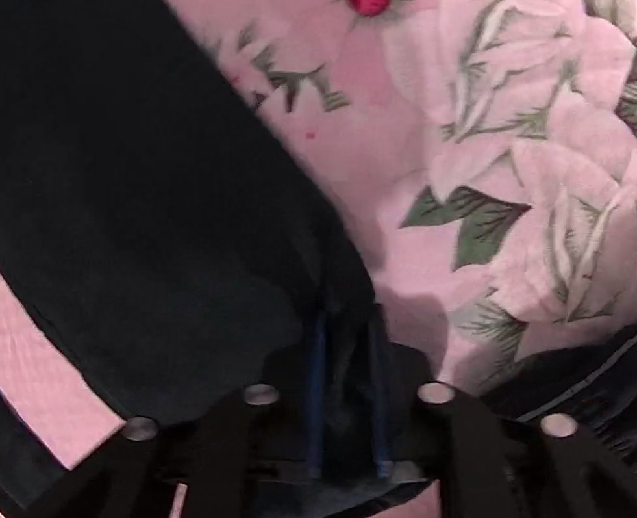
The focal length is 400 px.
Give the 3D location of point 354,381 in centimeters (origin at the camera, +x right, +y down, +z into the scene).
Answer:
(1.0, 3.7, 11.8)

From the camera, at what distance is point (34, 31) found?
0.374 feet

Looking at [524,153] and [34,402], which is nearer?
[524,153]

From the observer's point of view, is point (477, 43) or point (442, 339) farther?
point (442, 339)

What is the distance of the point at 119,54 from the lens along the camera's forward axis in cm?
11.5

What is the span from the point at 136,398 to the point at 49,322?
50mm

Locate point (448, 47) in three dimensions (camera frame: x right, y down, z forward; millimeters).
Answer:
(38, -62, 103)

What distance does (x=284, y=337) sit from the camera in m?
0.133

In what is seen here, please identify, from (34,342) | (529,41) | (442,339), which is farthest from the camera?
(34,342)

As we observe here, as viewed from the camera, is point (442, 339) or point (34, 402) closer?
point (442, 339)

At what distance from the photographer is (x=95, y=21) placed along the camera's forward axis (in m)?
0.112

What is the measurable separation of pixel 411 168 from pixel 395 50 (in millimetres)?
36

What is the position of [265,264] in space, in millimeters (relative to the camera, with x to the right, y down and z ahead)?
(-17, 2, 126)

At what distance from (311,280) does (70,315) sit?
0.344ft

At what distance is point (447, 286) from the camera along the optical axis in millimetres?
122

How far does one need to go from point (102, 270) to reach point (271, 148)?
0.080m

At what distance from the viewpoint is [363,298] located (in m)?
0.121

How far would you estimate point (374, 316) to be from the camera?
0.117m

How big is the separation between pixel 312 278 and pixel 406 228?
0.033 metres

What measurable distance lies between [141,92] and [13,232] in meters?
0.089

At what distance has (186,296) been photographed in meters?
0.134

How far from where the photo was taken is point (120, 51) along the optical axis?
11.5 centimetres

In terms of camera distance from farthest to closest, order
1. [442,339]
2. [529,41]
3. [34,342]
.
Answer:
[34,342] → [442,339] → [529,41]
